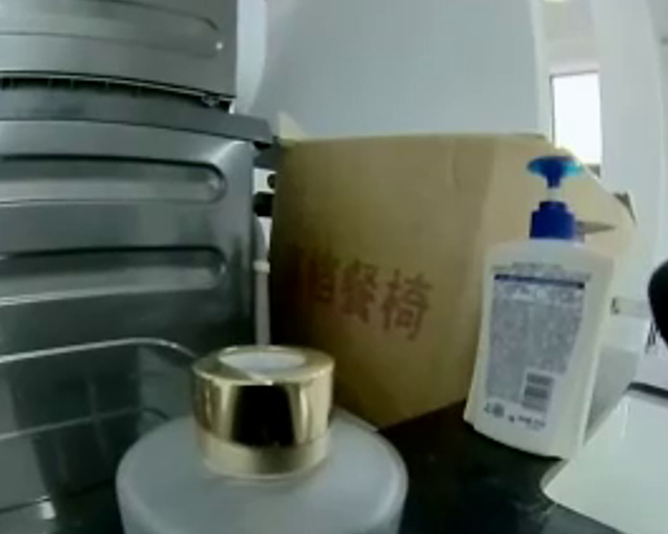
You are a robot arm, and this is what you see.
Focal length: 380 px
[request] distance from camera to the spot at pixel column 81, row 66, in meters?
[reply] 0.326
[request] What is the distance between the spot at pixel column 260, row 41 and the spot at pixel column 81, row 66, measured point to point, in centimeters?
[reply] 171.1
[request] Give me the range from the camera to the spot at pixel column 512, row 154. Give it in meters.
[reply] 0.460
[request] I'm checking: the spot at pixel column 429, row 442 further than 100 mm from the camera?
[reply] yes
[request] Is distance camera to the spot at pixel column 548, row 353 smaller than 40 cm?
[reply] yes
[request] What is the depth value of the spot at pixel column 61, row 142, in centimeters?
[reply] 31.6
